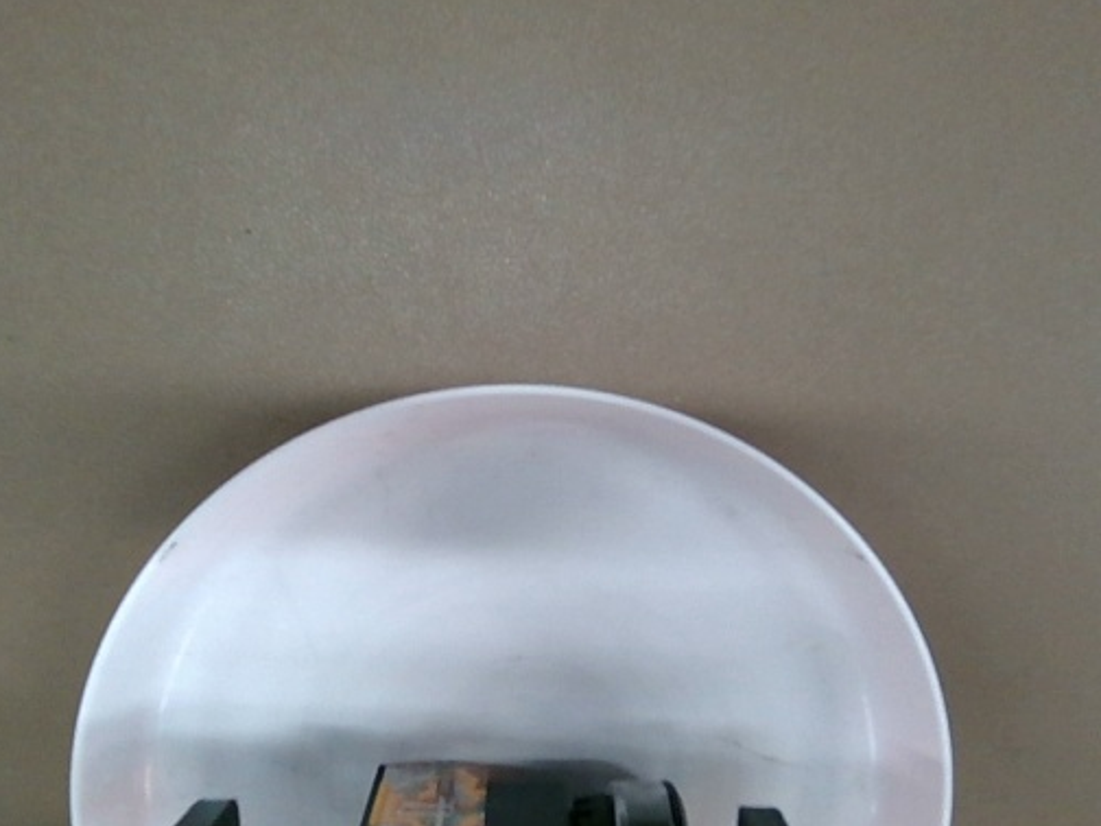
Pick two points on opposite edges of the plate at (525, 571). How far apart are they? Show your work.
True size ≈ 17.7 cm
Edges: (79, 713), (944, 713)
Size in pixels = 944 − 79 = 865 px
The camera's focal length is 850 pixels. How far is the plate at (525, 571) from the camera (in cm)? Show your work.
Depth = focal length × true size ÷ size in pixels = 850 × 17.7 ÷ 865 = 17.4 cm
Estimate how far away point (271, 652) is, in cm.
18.5
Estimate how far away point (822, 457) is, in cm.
18.5
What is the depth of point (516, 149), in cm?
17.0
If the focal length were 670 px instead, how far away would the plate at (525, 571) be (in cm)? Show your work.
Depth = focal length × true size ÷ size in pixels = 670 × 17.7 ÷ 865 = 13.7 cm
